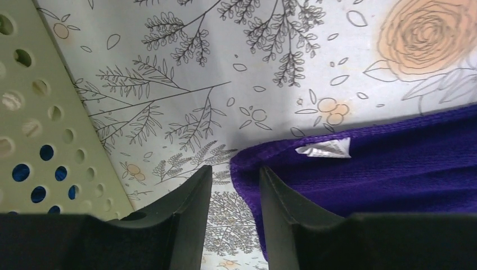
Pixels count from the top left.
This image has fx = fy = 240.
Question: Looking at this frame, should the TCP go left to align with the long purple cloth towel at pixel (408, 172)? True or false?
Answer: false

